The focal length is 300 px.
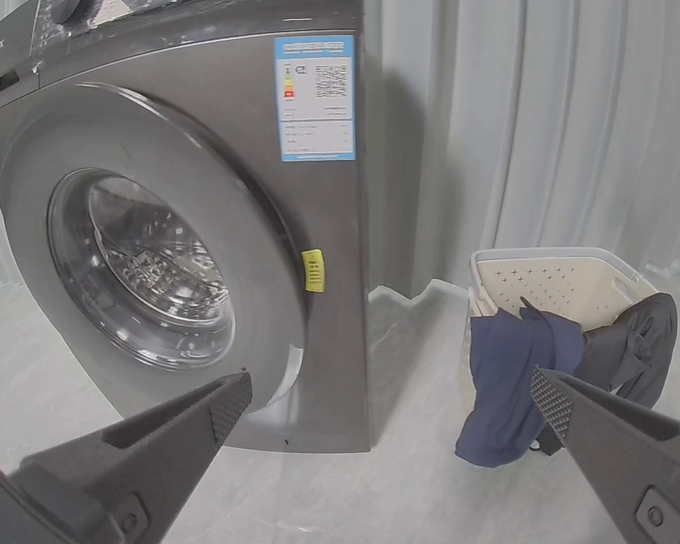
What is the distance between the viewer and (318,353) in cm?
40.7

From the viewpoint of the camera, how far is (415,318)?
3.085 ft

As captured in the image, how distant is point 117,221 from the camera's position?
1.250 ft

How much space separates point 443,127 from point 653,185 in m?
0.936

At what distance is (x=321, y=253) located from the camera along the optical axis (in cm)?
31.8

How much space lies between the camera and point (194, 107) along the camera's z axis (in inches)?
9.40

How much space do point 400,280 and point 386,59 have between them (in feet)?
2.226

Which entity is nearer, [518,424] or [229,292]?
[229,292]

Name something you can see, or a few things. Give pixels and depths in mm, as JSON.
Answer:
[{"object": "basket", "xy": [558, 280], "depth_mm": 605}, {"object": "blue garment", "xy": [504, 384], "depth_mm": 408}]

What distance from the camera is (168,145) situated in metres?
0.218

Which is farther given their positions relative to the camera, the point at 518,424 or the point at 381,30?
the point at 381,30

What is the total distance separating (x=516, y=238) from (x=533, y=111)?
42.3 cm

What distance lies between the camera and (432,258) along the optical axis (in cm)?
97.4

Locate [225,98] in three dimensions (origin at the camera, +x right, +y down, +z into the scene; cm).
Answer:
(-10.7, -14.9, 23.4)

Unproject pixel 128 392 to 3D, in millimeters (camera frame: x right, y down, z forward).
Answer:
(-431, 253, 537)

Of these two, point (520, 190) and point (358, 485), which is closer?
point (358, 485)

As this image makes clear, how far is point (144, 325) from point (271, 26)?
0.479m

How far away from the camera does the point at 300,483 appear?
55.9 cm
